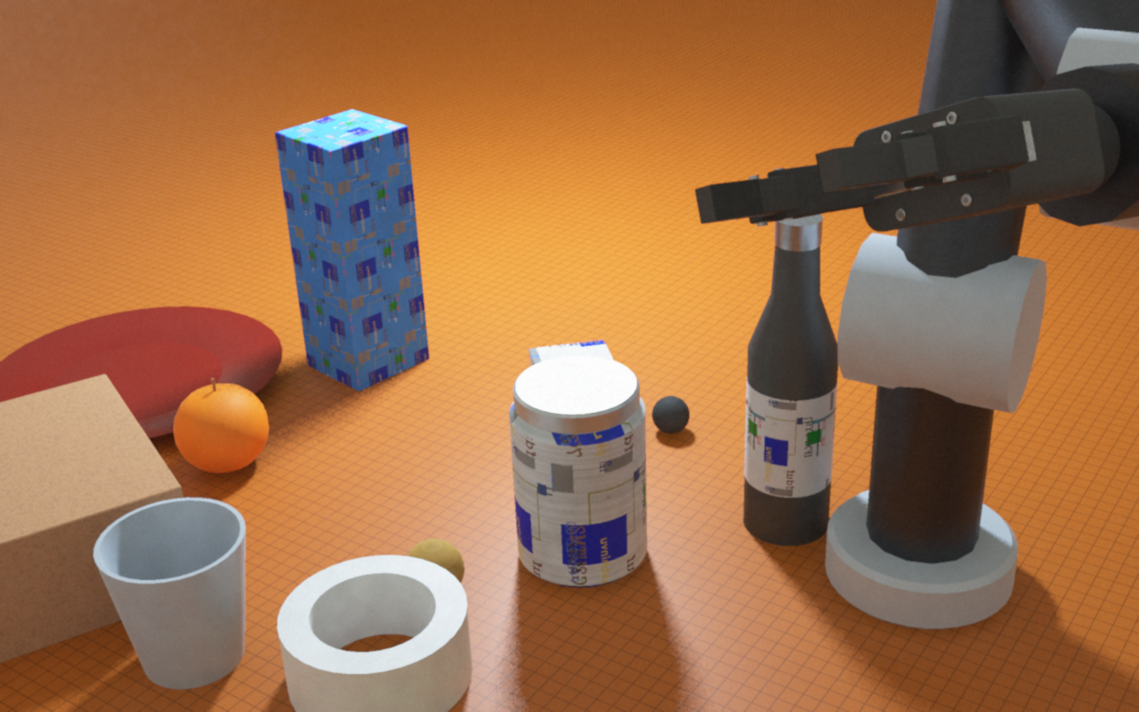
Query: nearer the camera? the plate at [149, 358] or the ball at [670, 415]
Result: The ball
Query: which is deeper the point at [251, 441] or the cup at [187, 609]
Result: The point at [251, 441]
Query: Depth estimate for the bottle at [791, 397], please.
Result: 88.8 centimetres
Query: How far away does the point at [570, 307] sit from the point where this was shot?
Result: 129.5 centimetres
Query: Measure the straight-line distance from the ball at [670, 415] to the plate at [149, 358].
Result: 48.5 centimetres
Query: Which lies at a shorter distance from the camera: the point at [41, 84] or the point at [128, 464]?
Result: The point at [128, 464]
